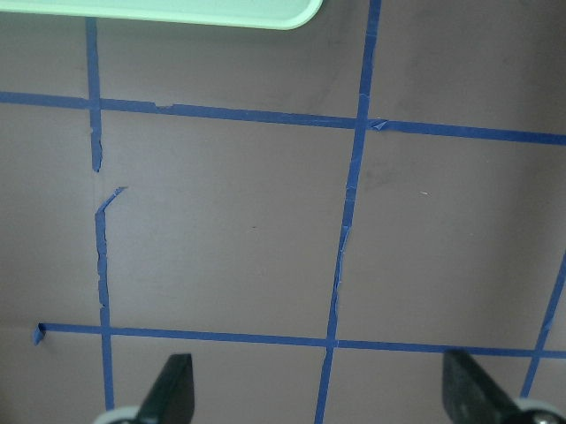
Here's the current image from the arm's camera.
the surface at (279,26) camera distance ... 13.4 inches
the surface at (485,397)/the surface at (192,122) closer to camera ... the surface at (485,397)
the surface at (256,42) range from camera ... 14.1 inches
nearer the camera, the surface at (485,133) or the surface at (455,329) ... the surface at (485,133)
